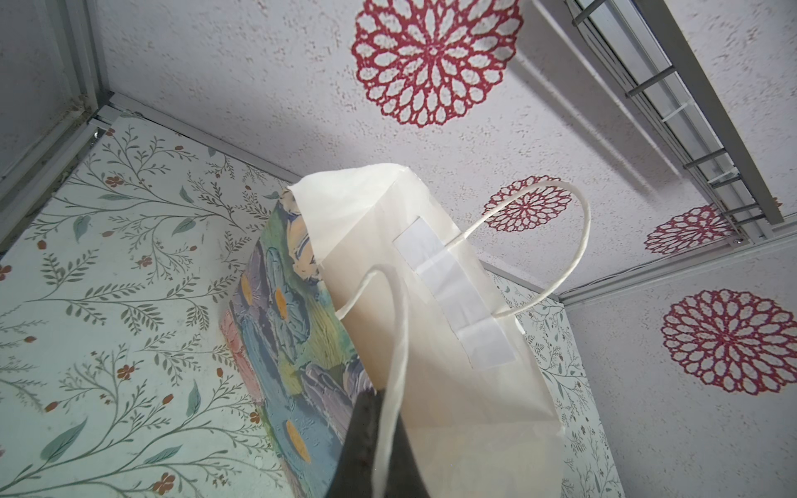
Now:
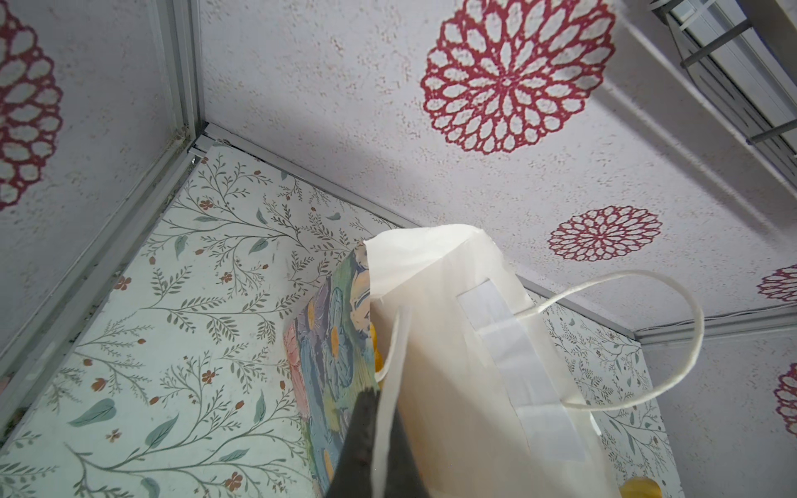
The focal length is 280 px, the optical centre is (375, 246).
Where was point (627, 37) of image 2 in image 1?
[531, 9]
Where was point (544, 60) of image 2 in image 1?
[465, 29]
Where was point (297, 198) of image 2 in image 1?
[228, 176]
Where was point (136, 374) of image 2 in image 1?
[24, 379]
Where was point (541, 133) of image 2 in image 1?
[467, 105]
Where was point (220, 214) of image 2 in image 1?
[133, 192]
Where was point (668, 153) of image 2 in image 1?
[572, 124]
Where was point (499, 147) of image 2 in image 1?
[432, 119]
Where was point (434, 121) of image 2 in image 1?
[368, 92]
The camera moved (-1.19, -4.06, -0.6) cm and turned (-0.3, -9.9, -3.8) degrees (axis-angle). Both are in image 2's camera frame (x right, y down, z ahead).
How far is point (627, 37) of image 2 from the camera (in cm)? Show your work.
Same point in image 1: (531, 9)
Lens distortion: small, but non-square pixels can throw off triangulation
Estimated depth ≈ 29.2 cm
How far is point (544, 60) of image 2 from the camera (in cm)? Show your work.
Same point in image 1: (465, 29)
Lens distortion: small, but non-square pixels can throw off triangulation
Estimated depth ≈ 32.2 cm
